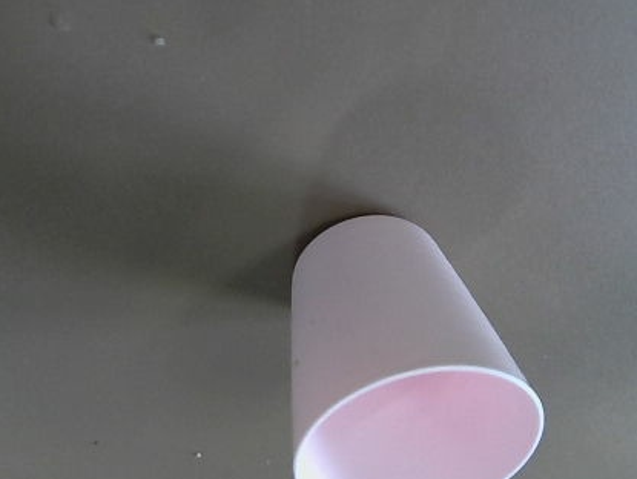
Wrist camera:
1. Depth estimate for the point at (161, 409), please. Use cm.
30.9 cm
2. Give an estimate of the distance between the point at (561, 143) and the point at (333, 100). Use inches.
3.3 in
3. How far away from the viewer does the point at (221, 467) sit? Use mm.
344 mm
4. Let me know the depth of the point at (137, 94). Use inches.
8.4 in
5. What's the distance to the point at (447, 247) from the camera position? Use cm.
27.2 cm
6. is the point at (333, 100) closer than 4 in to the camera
nope
